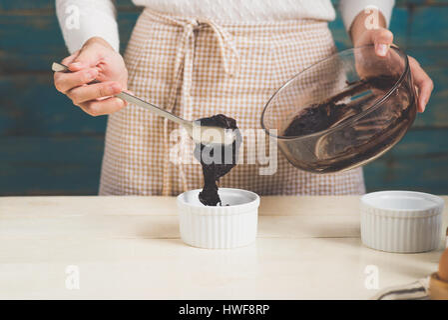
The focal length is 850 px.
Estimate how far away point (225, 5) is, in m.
1.175
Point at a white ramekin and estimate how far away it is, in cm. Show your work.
Location: (219, 219)
Edge pixels: (180, 222), (257, 216)
Apparent span = √((257 - 180)² + (222 - 216)²) = 77 px
Physical span ≈ 8.9 cm
Depth = focal length · physical span / apparent span = 850 · 8.9 / 77 = 98.2 cm
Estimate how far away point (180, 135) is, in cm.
118.4
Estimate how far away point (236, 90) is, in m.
1.182
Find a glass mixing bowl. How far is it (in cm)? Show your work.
Location: (343, 110)
Edge pixels: (277, 140), (411, 78)
Apparent span = √((411 - 277)² + (140 - 78)²) = 148 px
Physical span ≈ 17.7 cm
Depth = focal length · physical span / apparent span = 850 · 17.7 / 148 = 101.7 cm
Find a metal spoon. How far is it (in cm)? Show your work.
Location: (187, 124)
Edge pixels: (53, 64), (232, 142)
Apparent span = √((232 - 53)² + (142 - 64)²) = 195 px
Physical span ≈ 23.3 cm
Depth = focal length · physical span / apparent span = 850 · 23.3 / 195 = 101.6 cm
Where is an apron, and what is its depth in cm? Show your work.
Location: (206, 91)
Edge pixels: (106, 135), (333, 51)
Apparent span = √((333 - 106)² + (135 - 51)²) = 242 px
Physical span ≈ 34.0 cm
Depth = focal length · physical span / apparent span = 850 · 34.0 / 242 = 119.4 cm
